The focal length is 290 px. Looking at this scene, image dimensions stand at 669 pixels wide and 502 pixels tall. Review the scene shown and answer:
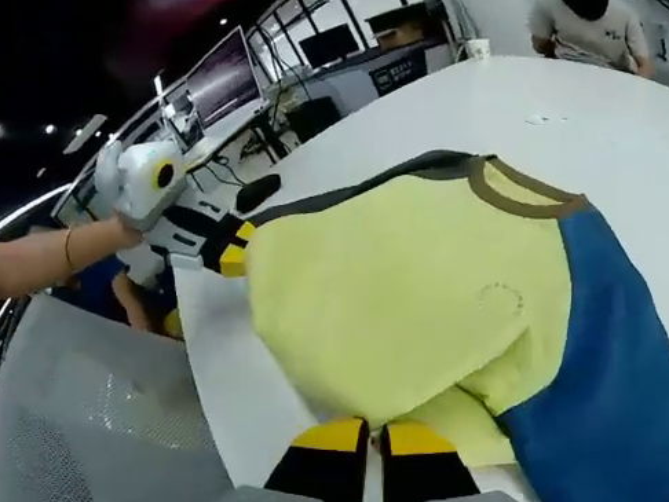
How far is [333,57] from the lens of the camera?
235.5cm

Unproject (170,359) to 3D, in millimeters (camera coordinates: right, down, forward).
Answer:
(-212, 129, 308)

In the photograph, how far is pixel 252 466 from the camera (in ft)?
0.584

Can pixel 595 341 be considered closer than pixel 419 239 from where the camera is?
Yes

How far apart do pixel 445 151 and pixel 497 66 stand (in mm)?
612

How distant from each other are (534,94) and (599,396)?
0.565 meters

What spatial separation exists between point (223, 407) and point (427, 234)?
248 millimetres

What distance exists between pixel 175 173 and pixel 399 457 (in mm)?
274

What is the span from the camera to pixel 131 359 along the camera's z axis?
26.4 cm

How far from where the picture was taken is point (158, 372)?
0.903 ft

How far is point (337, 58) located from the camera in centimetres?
237.5

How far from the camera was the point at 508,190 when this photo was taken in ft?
0.829

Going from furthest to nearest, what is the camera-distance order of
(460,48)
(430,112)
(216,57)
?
(460,48)
(216,57)
(430,112)

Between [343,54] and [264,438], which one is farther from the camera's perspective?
[343,54]

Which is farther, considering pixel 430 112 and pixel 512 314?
pixel 430 112

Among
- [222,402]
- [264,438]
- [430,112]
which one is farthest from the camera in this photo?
[430,112]

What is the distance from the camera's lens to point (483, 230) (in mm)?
223

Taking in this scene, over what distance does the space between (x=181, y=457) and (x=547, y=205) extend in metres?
0.409

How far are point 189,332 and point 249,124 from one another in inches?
20.72

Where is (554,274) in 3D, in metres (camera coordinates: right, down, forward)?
(0.160, 0.012, 0.169)

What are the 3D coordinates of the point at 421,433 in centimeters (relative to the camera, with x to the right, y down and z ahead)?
(3.1, 6.7, 8.8)

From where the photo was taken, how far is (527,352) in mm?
138

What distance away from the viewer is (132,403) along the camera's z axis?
0.208 m
